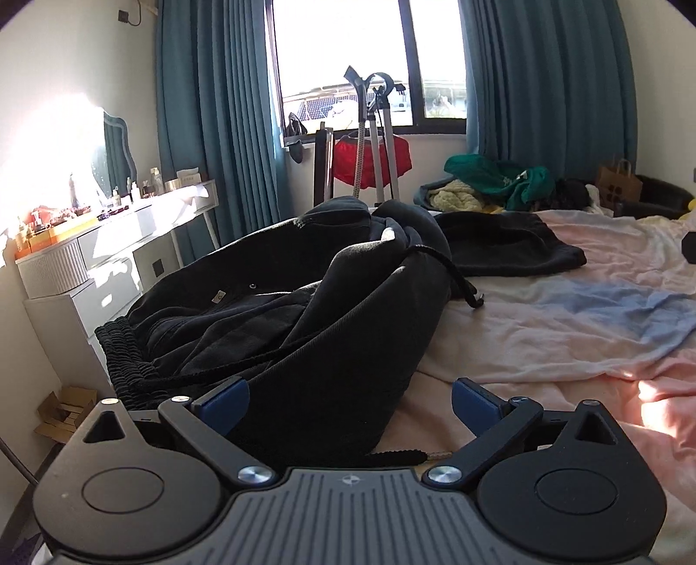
Question: How far is the spot at pixel (289, 66) to the spot at pixel (184, 104) in feet? Tell me briefly.
Answer: About 2.5 ft, straight-line.

Question: How far into the scene is the spot at pixel (380, 190), counting from the camera in feet? Tell me briefly.
Answer: The depth is 4.8 ft.

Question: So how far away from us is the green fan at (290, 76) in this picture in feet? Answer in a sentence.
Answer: I'd need a view that shows the green fan, and this one doesn't.

Question: What's the depth to the bed at (566, 330) in feet? Tell me briefly.
Answer: Its depth is about 1.1 ft.

